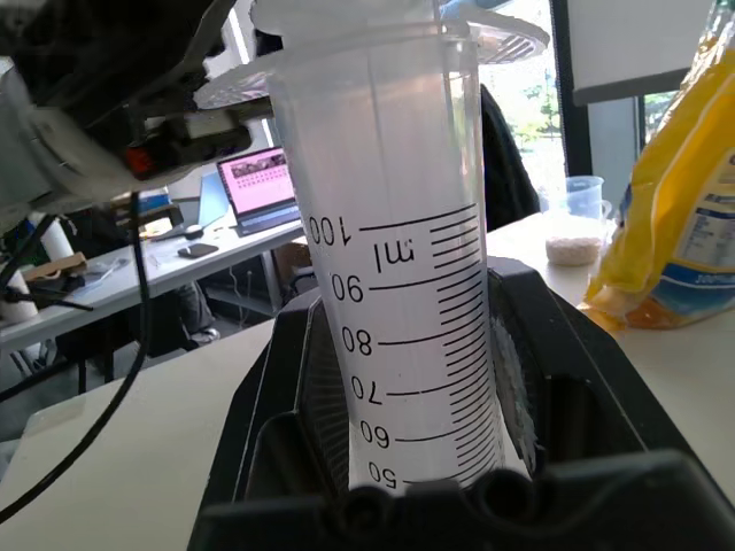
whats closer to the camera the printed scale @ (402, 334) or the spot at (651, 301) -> The printed scale @ (402, 334).
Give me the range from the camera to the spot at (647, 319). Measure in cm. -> 36.3 cm.
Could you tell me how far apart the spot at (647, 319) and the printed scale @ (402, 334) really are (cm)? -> 36.4 cm.
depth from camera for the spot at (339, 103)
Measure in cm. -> 6.9 cm.
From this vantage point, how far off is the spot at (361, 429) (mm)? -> 89 mm.
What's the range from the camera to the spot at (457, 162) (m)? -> 0.073 m.
